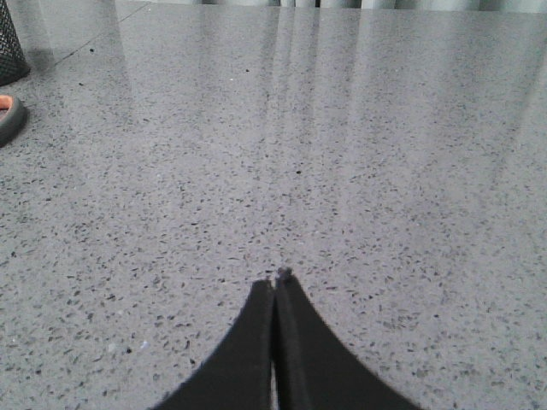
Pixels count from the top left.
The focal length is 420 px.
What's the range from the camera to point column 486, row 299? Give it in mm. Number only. 174
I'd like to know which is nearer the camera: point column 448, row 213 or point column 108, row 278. point column 108, row 278
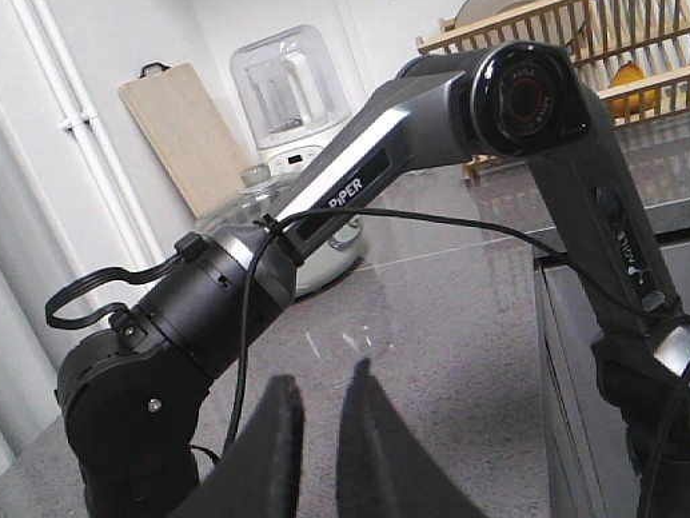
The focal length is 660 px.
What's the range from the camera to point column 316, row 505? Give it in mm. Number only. 552
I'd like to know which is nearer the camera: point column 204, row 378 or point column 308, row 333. point column 204, row 378
